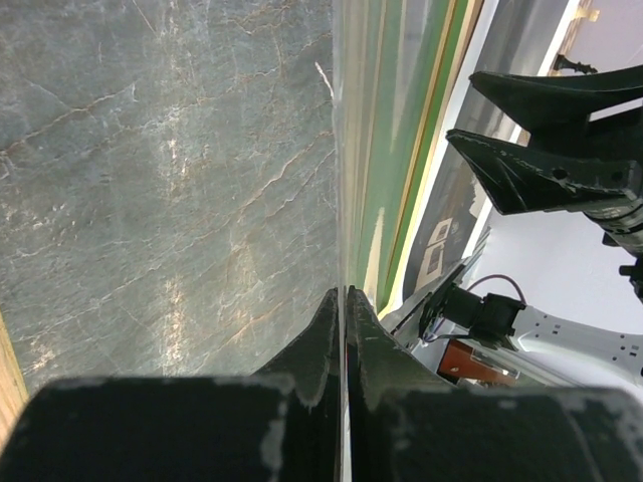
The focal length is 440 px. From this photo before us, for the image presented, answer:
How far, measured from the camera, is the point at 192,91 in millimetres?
166

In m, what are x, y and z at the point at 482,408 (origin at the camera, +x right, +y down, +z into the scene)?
(0.012, 0.013, 0.032)

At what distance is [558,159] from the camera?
276 mm

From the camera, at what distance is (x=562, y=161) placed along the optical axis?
0.275m

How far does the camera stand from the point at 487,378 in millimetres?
1129

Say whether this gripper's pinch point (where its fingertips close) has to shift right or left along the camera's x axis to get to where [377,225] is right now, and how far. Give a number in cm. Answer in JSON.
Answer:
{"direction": "right", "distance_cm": 4.2}

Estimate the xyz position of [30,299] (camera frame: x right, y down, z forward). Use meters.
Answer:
(-0.094, 0.019, 0.147)

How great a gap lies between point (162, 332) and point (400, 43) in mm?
229

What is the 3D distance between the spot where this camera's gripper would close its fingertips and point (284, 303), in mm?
152

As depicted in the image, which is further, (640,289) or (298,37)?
(640,289)

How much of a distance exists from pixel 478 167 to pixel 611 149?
0.089 metres

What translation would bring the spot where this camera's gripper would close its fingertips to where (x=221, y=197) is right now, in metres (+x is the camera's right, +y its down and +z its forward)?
(-0.054, -0.039, 0.053)

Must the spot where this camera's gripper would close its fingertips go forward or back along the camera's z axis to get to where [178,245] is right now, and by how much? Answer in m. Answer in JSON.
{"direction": "forward", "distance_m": 0.043}

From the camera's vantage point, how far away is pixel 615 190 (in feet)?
0.832

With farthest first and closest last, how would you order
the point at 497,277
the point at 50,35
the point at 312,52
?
the point at 497,277
the point at 312,52
the point at 50,35

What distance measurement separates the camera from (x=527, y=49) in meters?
0.490

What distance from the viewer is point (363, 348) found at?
91mm

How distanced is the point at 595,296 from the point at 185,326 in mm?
956

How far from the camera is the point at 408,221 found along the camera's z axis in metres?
0.422

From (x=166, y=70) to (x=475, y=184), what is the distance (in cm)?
49.6

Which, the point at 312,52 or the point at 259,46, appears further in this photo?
the point at 312,52

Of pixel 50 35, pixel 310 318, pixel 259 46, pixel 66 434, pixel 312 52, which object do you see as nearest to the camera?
pixel 66 434

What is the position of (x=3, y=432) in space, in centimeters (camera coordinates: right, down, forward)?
(-10.5, 6.4, 15.1)

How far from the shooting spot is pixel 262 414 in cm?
3.3

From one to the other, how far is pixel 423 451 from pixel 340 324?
0.079 meters

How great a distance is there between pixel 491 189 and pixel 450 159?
138 mm

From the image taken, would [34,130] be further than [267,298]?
No
